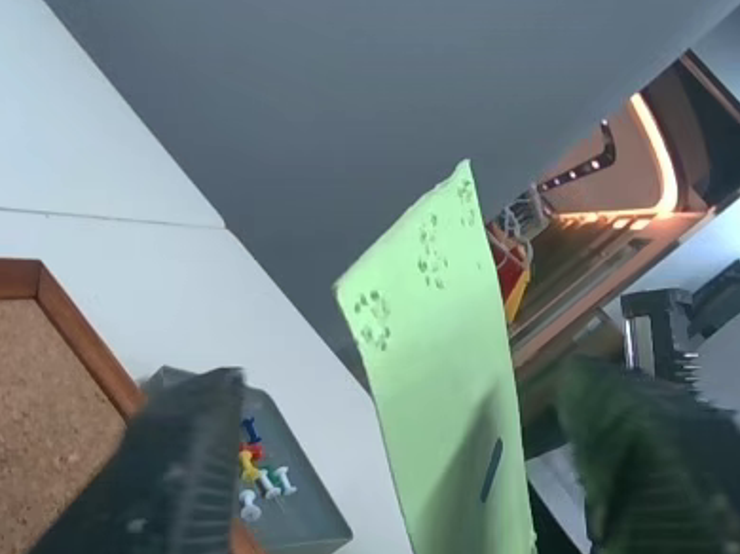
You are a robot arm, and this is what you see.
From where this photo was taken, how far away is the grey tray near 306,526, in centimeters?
34.4 cm
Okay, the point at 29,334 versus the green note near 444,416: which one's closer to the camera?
the green note near 444,416
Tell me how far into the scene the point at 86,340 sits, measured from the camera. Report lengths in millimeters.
286 mm
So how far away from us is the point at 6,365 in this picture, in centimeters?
24.4 cm
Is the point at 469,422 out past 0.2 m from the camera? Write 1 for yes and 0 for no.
0
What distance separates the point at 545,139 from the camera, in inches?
34.8 in
